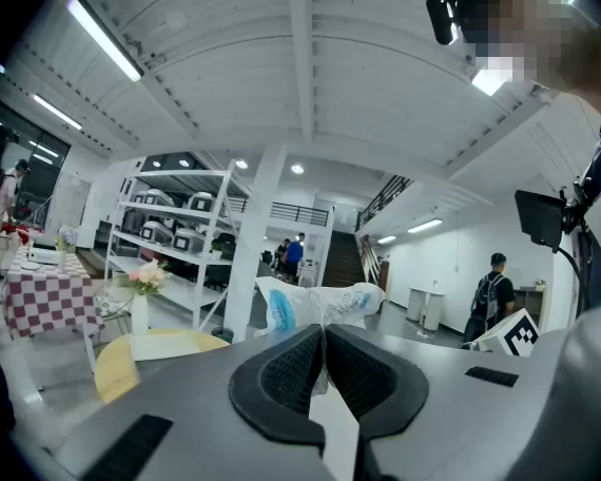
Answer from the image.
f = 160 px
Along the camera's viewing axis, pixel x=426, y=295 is 284.4 cm out.
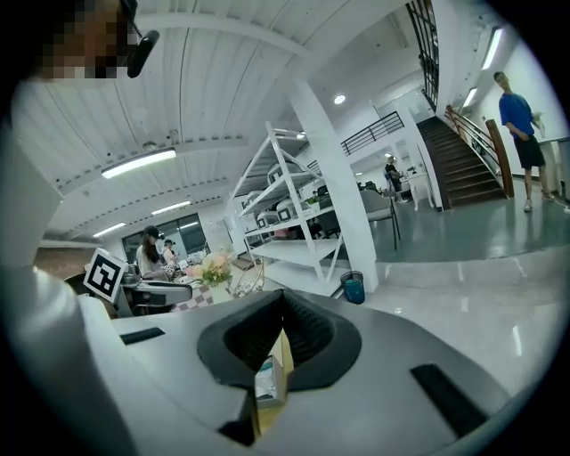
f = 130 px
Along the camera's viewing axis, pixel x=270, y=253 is 215.5 cm out.
